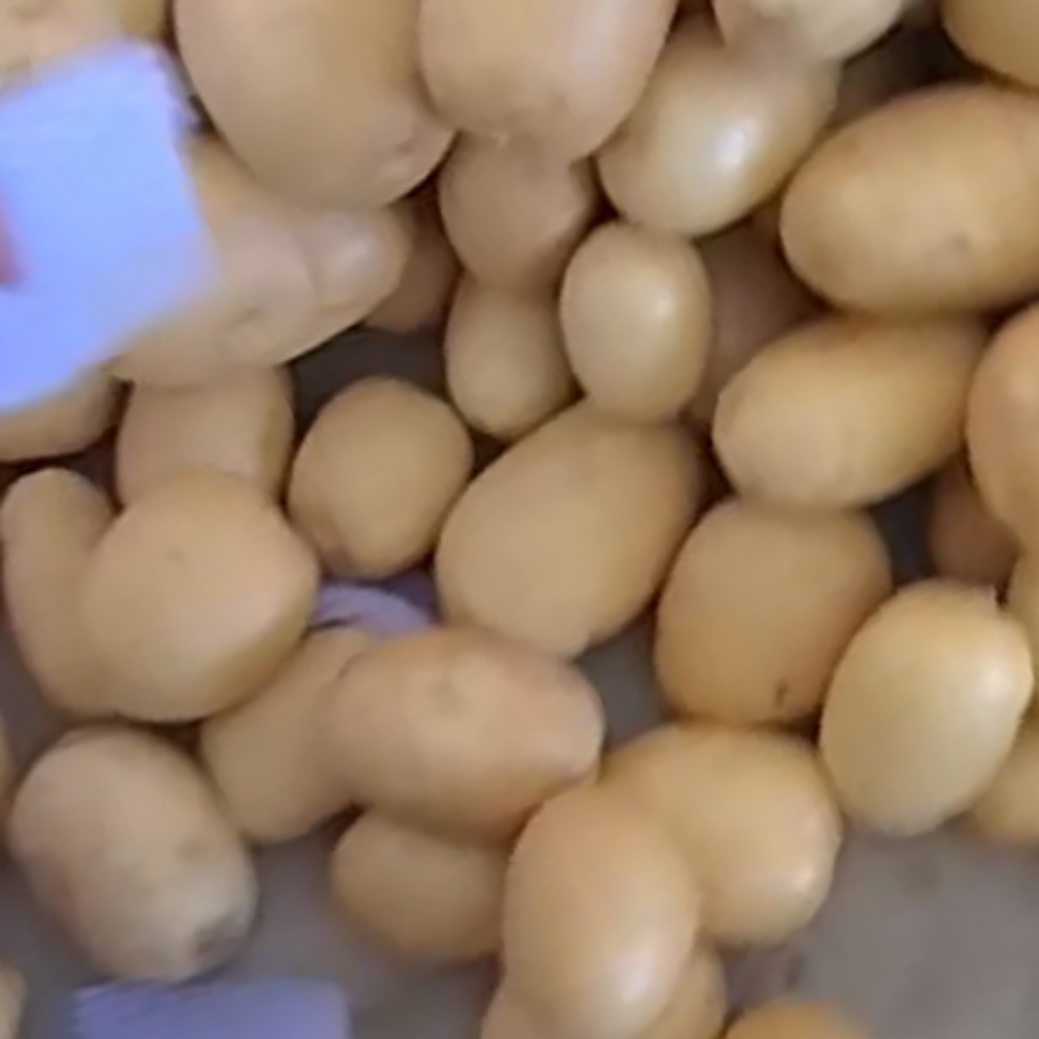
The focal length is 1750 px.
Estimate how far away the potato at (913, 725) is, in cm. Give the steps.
Endpoints: (926, 582), (926, 835)
Actual span: about 9.0 cm
Span in pixels = 835 - 582 = 253 px
Distance = focal length * actual span / span in pixels = 1750 * 9.0 / 253 = 62.3 cm
